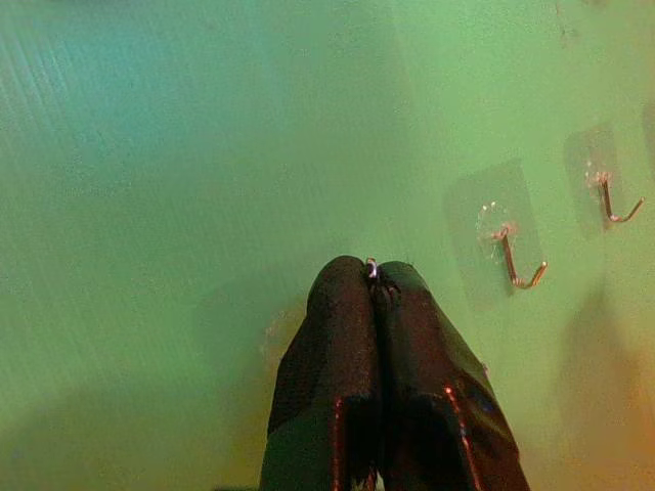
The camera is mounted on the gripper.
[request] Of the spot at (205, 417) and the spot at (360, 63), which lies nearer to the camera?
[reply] the spot at (205, 417)
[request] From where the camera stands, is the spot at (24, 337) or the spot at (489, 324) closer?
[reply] the spot at (24, 337)
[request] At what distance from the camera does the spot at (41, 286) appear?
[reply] roughly 8.4cm
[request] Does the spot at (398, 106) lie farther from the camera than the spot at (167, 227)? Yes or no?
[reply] yes
